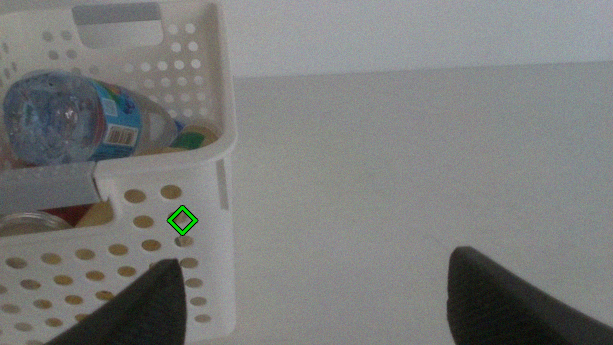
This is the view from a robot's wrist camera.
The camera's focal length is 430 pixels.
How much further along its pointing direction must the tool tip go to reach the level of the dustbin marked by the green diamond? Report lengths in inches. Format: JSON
{"value_in": 3.1}

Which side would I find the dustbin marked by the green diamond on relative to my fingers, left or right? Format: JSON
{"value": "left"}

